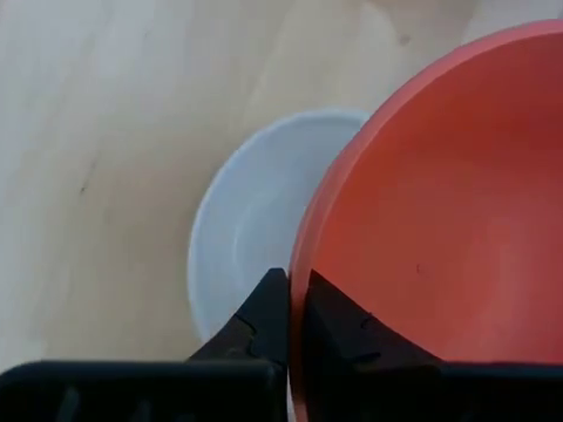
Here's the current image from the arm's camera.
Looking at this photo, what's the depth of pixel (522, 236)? 14 cm, roughly.
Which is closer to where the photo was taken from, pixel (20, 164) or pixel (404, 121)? Looks like pixel (404, 121).
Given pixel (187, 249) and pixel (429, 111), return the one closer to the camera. Pixel (429, 111) is nearer the lens.
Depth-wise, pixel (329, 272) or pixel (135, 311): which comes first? It looks like pixel (329, 272) is nearer.
